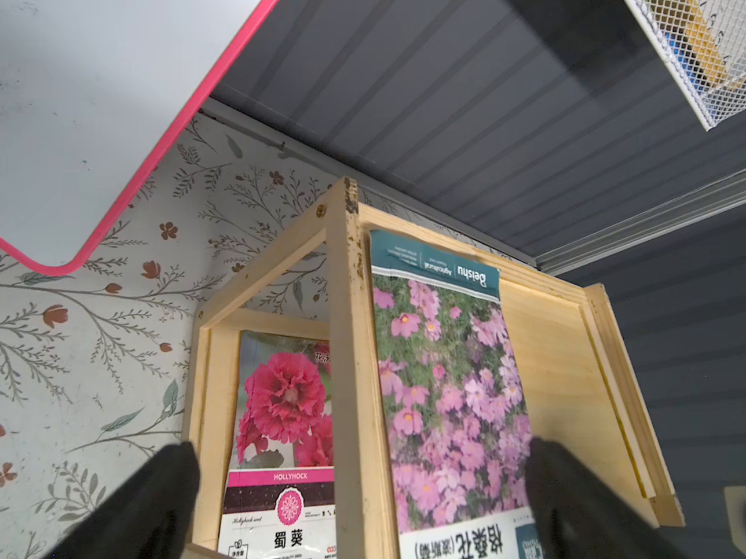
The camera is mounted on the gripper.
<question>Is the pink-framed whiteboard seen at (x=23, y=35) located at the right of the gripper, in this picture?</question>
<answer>nope</answer>
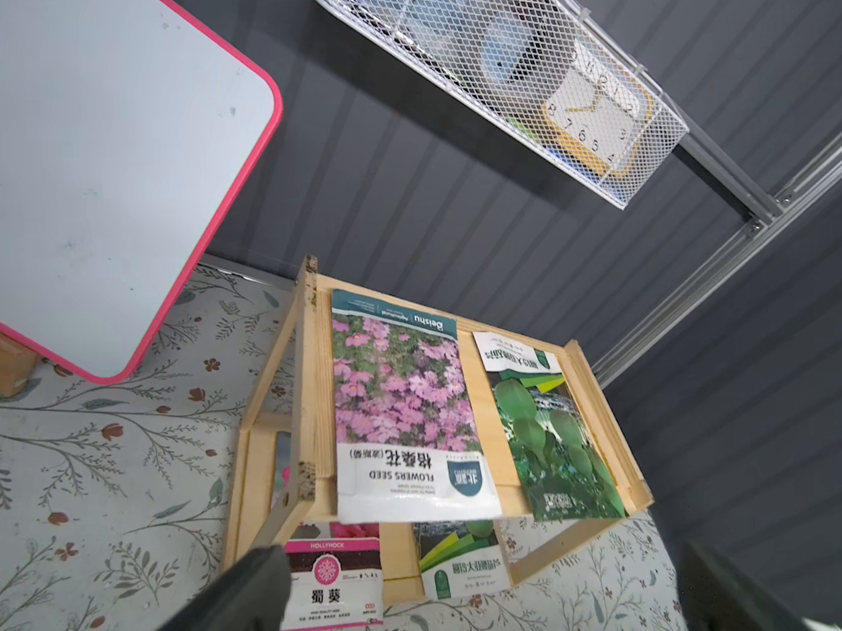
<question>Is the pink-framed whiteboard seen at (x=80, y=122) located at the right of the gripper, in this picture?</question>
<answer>nope</answer>
